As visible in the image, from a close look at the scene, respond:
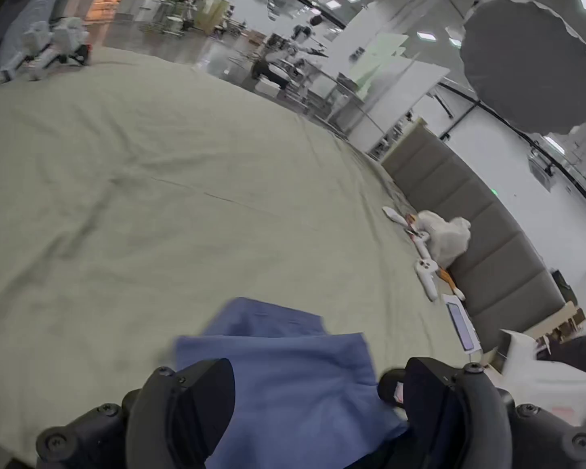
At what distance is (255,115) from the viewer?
69.5 centimetres

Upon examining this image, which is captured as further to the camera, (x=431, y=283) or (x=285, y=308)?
(x=431, y=283)

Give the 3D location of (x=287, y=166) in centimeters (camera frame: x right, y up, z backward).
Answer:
(-1.6, 17.2, -56.3)

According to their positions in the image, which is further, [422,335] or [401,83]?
[401,83]

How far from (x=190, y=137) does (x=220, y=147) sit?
0.225ft

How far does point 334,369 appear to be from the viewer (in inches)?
9.71

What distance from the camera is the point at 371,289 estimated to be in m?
0.42

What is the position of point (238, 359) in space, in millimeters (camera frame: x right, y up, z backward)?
(-58, -122, -202)

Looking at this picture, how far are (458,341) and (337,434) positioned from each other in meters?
0.54

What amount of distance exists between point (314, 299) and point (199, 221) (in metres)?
0.20

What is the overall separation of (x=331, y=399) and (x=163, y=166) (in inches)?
16.19

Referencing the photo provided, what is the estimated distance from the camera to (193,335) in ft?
0.67

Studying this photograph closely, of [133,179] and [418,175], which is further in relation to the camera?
[418,175]

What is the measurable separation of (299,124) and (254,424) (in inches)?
38.19

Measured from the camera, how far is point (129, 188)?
0.876 feet

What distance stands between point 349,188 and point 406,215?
0.34 metres

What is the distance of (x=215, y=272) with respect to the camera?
267mm

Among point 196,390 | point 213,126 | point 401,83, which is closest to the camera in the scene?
point 196,390

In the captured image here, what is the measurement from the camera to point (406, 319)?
0.42 m

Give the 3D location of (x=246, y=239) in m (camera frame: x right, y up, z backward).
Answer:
(-0.068, -0.007, -0.330)

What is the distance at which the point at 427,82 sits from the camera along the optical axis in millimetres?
2117

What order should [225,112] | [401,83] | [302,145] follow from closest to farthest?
[225,112]
[302,145]
[401,83]

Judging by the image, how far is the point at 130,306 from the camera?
18.3cm
